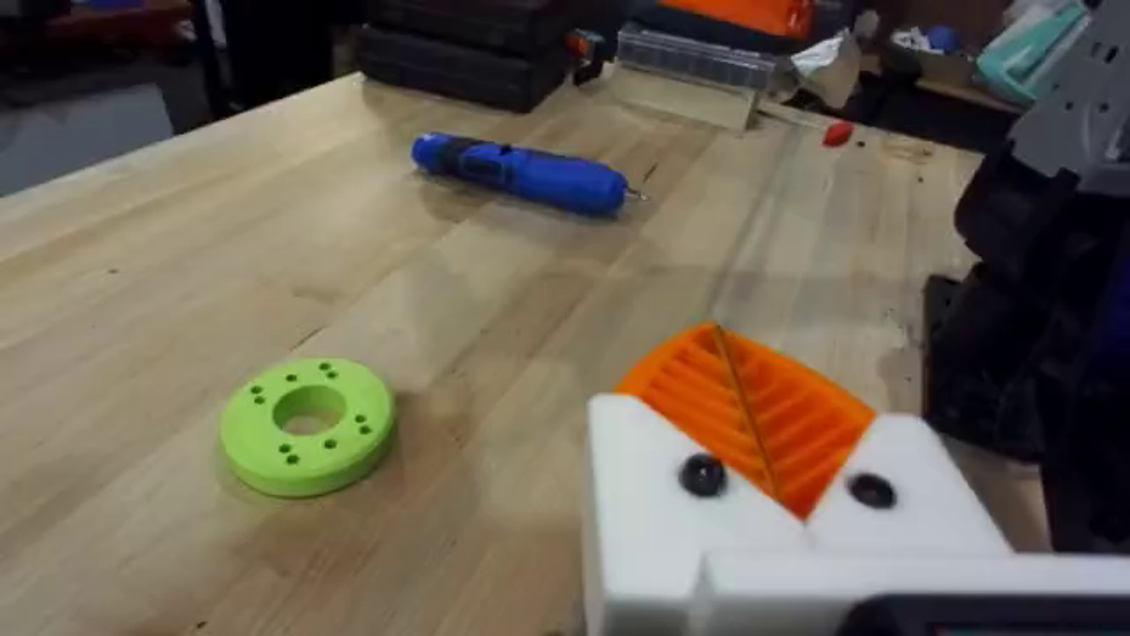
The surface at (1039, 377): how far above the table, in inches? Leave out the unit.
1.9
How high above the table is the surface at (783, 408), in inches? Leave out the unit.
7.6
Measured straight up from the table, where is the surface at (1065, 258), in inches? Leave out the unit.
4.7
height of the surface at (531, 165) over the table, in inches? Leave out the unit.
1.5
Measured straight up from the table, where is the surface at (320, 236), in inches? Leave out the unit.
0.0
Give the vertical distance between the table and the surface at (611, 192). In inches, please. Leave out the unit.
1.2
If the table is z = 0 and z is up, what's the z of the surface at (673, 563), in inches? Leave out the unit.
8.1
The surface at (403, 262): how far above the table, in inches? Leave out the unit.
0.0
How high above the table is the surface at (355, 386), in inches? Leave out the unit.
0.8
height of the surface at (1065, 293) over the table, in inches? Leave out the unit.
3.9
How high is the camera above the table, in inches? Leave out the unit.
11.2
